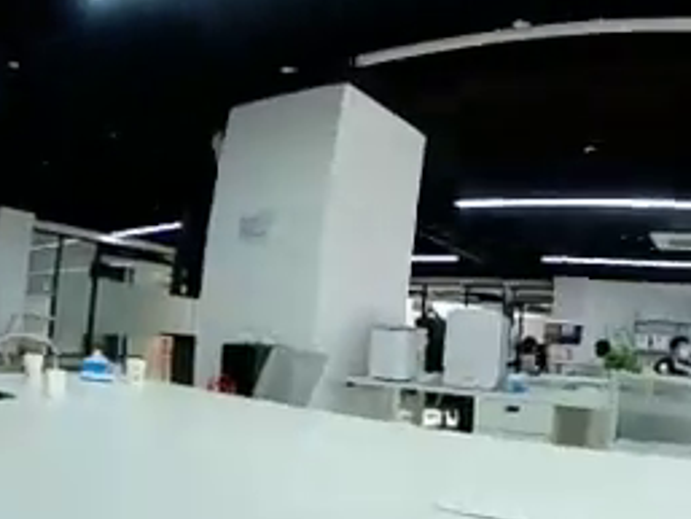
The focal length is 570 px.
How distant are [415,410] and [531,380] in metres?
0.912

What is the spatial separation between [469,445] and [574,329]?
14.558 feet

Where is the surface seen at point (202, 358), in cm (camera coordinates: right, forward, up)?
(-101.3, 386.3, -65.6)

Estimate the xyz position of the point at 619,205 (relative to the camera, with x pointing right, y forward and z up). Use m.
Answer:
(2.412, 4.665, 0.539)

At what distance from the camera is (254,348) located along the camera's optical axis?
3.173 metres

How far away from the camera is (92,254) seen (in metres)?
6.354

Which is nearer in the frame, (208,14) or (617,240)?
(208,14)

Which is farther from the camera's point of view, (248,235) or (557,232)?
(557,232)

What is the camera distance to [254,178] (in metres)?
3.899

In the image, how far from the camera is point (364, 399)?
11.486 feet

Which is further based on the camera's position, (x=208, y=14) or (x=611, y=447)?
(x=208, y=14)

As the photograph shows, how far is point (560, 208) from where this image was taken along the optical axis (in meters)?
4.934

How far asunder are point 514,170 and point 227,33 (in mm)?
2733

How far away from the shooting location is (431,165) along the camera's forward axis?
501.1 centimetres

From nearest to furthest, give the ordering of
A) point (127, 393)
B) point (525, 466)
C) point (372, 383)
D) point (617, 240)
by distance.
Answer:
point (525, 466) < point (127, 393) < point (372, 383) < point (617, 240)

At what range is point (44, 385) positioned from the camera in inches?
57.96

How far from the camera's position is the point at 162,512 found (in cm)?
57.0

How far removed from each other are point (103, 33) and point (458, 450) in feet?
11.890

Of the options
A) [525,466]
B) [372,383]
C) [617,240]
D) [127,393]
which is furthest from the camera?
[617,240]

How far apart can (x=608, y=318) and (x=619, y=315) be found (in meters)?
0.110

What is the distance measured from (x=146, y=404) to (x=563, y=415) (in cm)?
192.2

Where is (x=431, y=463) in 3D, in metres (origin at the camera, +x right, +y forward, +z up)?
(0.143, 0.942, -0.356)

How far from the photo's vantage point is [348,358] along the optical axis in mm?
3524
